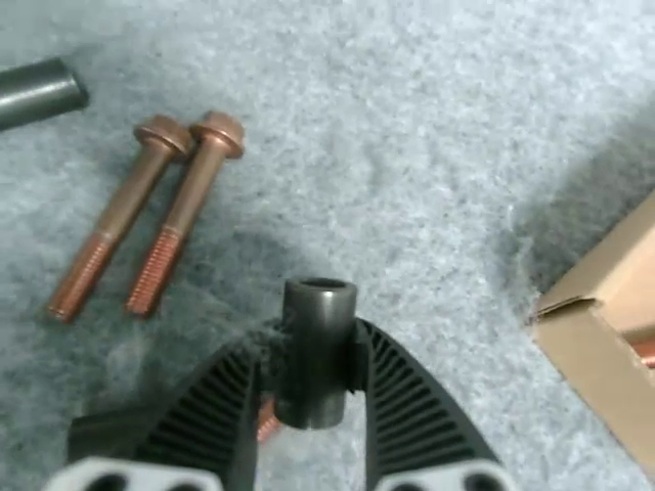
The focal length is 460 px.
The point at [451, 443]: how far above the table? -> Relative to the table, the height of the point at [451, 443] is 2.7 in.
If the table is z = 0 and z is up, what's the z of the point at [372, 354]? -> Measured up from the table, the point at [372, 354] is at 1.8 in.
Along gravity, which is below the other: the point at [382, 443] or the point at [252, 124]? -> The one that's lower is the point at [252, 124].
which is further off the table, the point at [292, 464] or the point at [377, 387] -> Of the point at [292, 464] and the point at [377, 387], the point at [377, 387] is higher.
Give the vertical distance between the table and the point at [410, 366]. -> Relative to the table, the height of the point at [410, 366] is 2.1 in.
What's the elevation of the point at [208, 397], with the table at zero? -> Measured up from the table, the point at [208, 397] is at 2.1 in.
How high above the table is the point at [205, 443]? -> The point at [205, 443] is 2.4 in above the table.
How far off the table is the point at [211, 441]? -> Relative to the table, the height of the point at [211, 441] is 2.4 in.
